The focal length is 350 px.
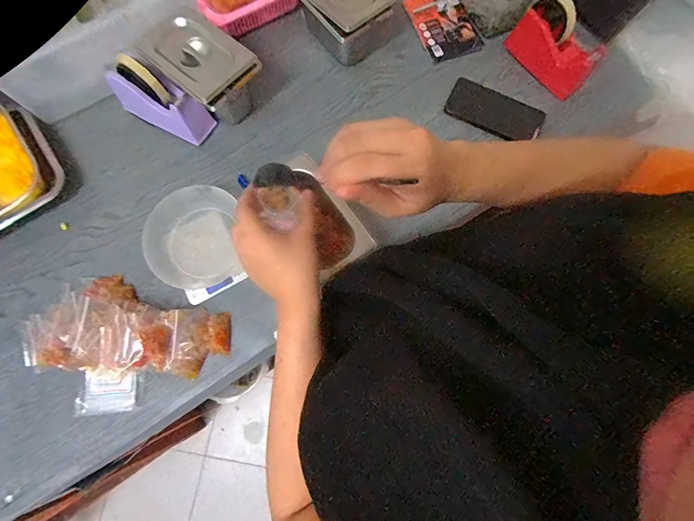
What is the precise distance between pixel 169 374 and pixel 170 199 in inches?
10.32

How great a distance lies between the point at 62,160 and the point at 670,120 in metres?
1.12

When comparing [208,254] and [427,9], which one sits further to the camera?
[427,9]

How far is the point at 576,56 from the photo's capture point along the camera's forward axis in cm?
57.6

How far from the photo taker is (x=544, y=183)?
0.30 meters

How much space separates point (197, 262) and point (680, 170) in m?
0.57

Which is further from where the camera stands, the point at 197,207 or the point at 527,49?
the point at 527,49

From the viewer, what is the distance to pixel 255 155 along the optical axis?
62.5 cm

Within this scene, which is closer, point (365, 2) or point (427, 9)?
point (365, 2)

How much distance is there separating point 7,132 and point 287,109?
44.8 cm

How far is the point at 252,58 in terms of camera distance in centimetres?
52.7

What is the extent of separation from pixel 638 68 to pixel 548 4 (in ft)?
0.75

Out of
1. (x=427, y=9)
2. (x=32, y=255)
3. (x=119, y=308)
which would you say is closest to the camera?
(x=119, y=308)

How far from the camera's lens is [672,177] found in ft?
0.87

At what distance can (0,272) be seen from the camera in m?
0.57

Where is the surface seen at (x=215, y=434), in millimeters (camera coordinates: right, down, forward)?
(-479, 631, 1266)

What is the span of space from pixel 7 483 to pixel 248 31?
2.677ft

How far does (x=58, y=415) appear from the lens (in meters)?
0.53

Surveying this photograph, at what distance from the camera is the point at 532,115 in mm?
622

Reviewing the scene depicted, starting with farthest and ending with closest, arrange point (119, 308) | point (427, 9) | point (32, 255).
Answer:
1. point (427, 9)
2. point (32, 255)
3. point (119, 308)

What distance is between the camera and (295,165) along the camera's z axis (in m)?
0.49

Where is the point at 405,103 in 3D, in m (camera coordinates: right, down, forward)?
(0.105, -0.285, 0.630)

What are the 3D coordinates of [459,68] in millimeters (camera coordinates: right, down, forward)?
(208, -354, 644)
